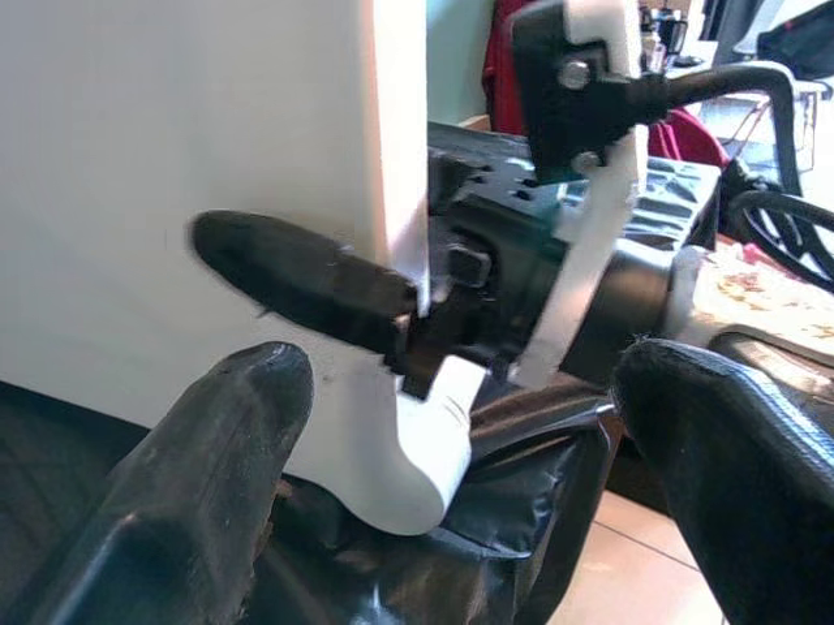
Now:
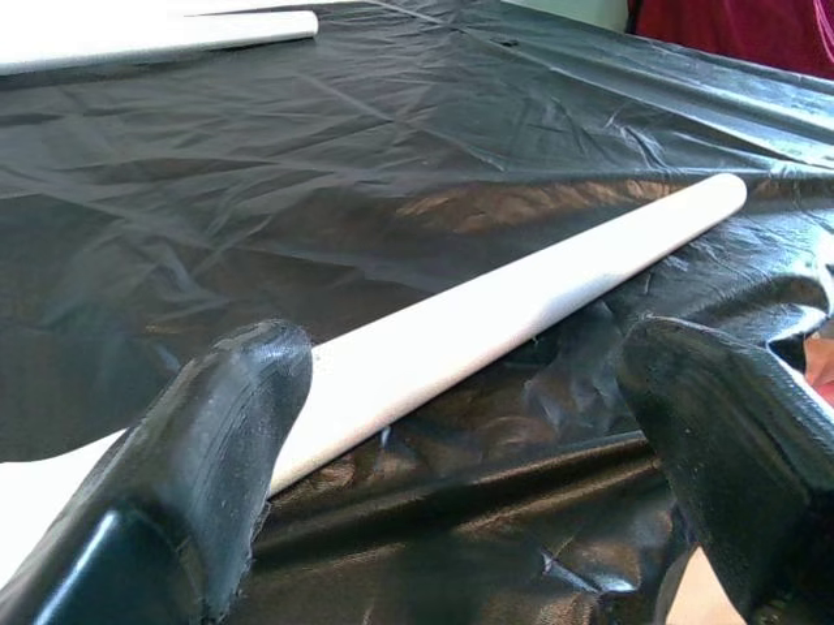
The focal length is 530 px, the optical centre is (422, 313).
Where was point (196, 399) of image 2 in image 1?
on the gripper
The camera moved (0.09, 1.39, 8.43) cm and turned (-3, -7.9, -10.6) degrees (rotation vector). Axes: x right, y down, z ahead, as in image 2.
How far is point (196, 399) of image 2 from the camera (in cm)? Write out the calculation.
Same point in image 1: it moves with the camera, so can't triangulate
Depth by eye ~ 6.8 cm
